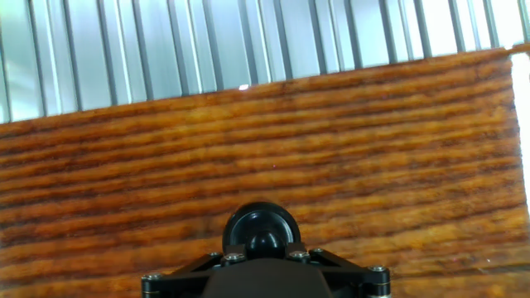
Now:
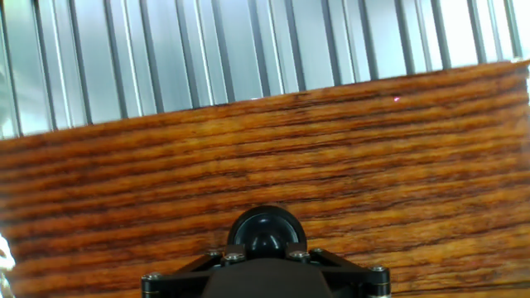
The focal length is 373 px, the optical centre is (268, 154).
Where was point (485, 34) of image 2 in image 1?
[464, 27]
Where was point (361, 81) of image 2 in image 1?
[346, 70]
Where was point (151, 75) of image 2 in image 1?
[141, 63]
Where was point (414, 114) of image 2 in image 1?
[396, 103]
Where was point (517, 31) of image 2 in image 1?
[495, 25]
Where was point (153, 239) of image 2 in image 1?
[141, 225]
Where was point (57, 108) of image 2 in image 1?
[48, 96]
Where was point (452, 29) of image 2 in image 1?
[432, 22]
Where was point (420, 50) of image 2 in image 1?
[402, 42]
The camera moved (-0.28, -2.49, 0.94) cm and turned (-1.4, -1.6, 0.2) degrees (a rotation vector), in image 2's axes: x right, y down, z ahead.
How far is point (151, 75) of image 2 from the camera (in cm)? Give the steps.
In image 1: (141, 63)
Lens distortion: small
Without the rotation = (141, 63) rotated by (1.4, 1.6, -0.2) degrees = (151, 55)
Parallax in y = 55 − 75 = -20 px
Pixels from centre = 55 − 154 = -99 px
Depth = (focal length × move down − pixels from centre × move ahead) ÷ parallax = (373 × (-2.49) − (-99) × 0.94) ÷ (-20) = (-928.77 − (-93.06)) ÷ (-20) = -835.71 ÷ (-20) = 41.8 cm
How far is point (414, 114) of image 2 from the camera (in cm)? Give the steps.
In image 1: (396, 103)
Lens distortion: small
Without the rotation = (396, 103) rotated by (1.4, 1.6, -0.2) degrees = (408, 93)
Parallax in y = 93 − 114 = -21 px
Pixels from centre = 93 − 154 = -61 px
Depth = (focal length × move down − pixels from centre × move ahead) ÷ parallax = (373 × (-2.49) − (-61) × 0.94) ÷ (-21) = (-928.77 − (-57.34)) ÷ (-21) = -871.43 ÷ (-21) = 41.5 cm
